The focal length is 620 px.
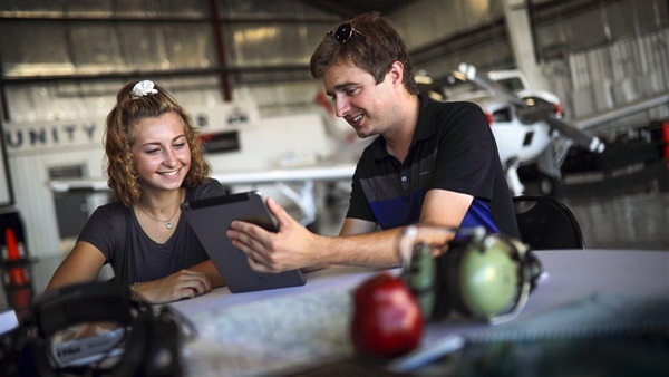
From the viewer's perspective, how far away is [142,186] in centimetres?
196

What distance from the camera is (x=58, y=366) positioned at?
0.94 metres

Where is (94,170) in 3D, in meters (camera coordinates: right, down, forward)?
(-5.02, -0.38, 13.04)

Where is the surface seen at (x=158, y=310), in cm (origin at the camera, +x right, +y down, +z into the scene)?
(-28, 20, 100)

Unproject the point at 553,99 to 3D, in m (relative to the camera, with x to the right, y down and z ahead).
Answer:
(3.31, -1.34, 9.43)

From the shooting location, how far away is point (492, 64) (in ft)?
54.0

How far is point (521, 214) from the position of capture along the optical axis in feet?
6.02

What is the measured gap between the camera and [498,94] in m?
8.40

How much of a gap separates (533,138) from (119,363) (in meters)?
8.88

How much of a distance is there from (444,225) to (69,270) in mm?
1052

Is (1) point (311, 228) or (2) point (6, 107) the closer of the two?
(1) point (311, 228)

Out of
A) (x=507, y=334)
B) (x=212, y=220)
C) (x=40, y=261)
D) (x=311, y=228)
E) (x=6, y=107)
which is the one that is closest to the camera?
(x=507, y=334)

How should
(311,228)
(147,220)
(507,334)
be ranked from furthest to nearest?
(311,228) > (147,220) > (507,334)

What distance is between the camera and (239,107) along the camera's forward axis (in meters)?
15.1

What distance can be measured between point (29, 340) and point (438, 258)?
587 mm

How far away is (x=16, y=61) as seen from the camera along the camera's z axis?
13.1m

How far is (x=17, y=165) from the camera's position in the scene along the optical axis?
1230 cm

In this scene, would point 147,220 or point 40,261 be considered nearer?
point 147,220

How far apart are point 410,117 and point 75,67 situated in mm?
13889

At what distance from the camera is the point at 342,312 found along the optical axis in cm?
88

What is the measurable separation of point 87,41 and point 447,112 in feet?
46.6

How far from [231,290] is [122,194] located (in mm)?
655

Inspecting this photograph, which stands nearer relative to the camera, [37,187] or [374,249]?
[374,249]
